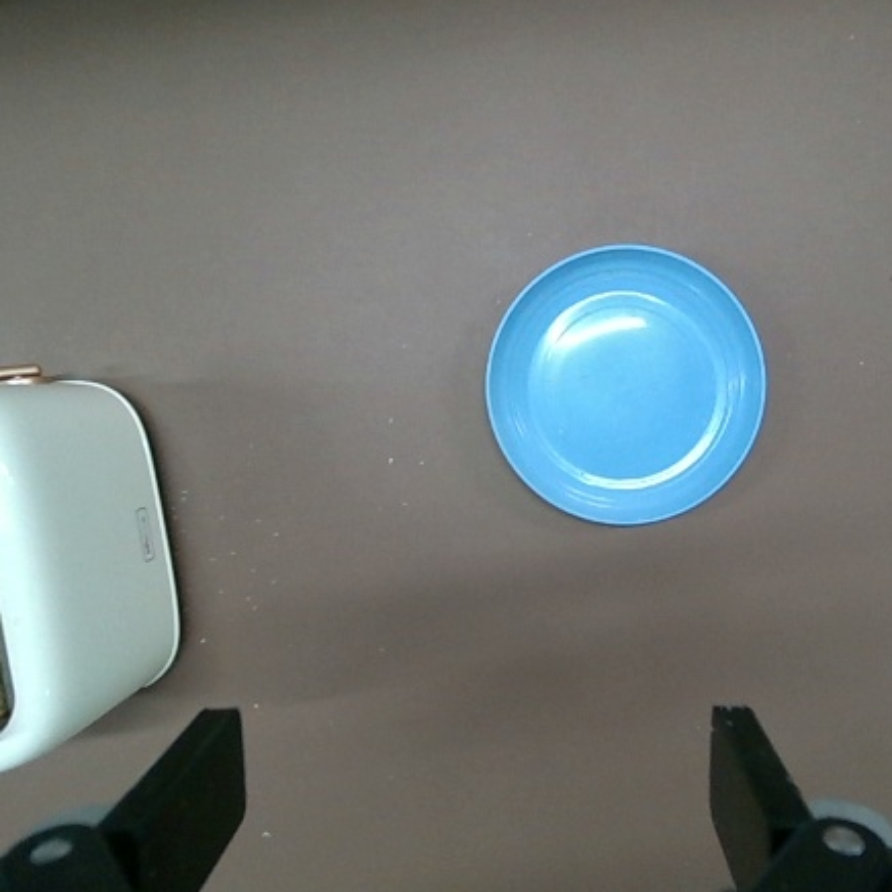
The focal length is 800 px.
<question>Looking at this image, is the blue plate at pixel (627, 385) narrow enough for a gripper whose fingers open to 10 inches? Return a boolean.</question>
<answer>true</answer>
<question>Moving the blue plate at pixel (627, 385) toward the toaster: is that a move to the left or to the right in this view?</question>
<answer>left</answer>
<question>Which way, up or down in the image, would the toaster have to slide to end up at the blue plate at pixel (627, 385)?</question>
<answer>up</answer>
